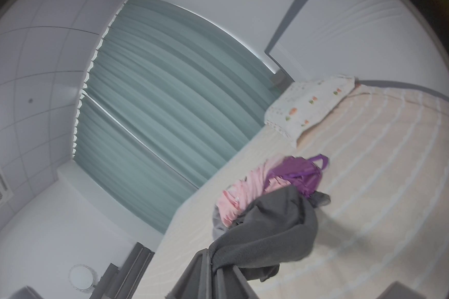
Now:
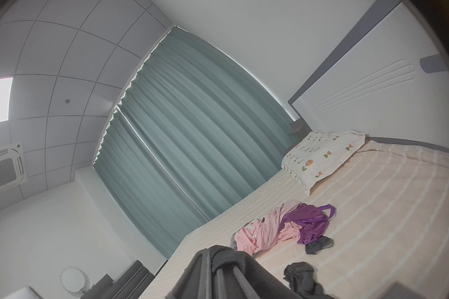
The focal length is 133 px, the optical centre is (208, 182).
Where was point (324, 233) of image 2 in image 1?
[318, 188]
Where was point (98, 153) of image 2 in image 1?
[75, 145]
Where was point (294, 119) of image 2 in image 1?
[274, 72]
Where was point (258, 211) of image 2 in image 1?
[243, 171]
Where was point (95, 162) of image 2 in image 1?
[74, 155]
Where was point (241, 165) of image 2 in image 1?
[222, 127]
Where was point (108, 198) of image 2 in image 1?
[95, 188]
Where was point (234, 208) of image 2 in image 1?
[219, 173]
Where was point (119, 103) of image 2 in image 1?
[84, 87]
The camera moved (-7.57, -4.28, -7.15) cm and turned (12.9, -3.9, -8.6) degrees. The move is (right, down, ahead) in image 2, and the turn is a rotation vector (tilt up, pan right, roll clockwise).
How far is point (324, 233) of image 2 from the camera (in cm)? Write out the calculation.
In image 1: (318, 188)
Lens distortion: too large to triangulate
Depth ~ 34.2 cm
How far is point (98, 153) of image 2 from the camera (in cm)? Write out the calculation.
In image 1: (75, 145)
Lens distortion: too large to triangulate
Depth ~ 242.3 cm
